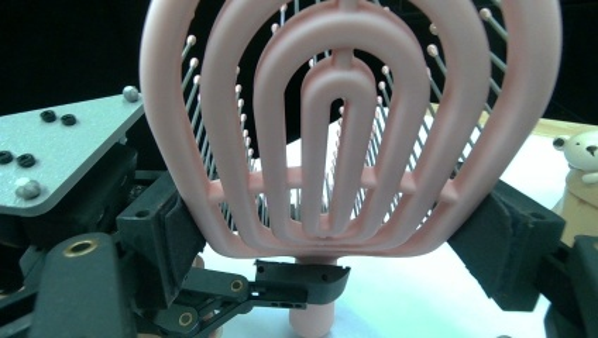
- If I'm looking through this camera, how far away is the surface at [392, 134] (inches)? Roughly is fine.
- Maybe 3 inches.
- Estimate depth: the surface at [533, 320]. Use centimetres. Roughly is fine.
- 19 centimetres or so.
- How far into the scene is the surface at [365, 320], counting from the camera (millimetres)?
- I'd say 213 millimetres.
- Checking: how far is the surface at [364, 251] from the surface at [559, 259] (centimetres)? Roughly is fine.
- Roughly 5 centimetres in a straight line.
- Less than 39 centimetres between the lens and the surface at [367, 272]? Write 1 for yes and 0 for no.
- 1
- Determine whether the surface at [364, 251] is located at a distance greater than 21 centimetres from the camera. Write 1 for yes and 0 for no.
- 0
